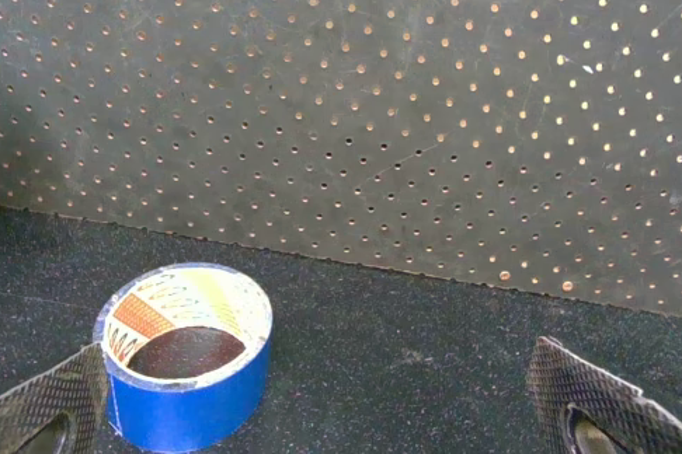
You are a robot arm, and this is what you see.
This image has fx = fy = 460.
Check the wrist cam and decide if the hand goes up or down to aim at the tape roll.
down

For the next grasp on the tape roll, shift left or shift right?
left

Moving forward 4 in along where it's aimed, does the hand stay short of the tape roll?
No.

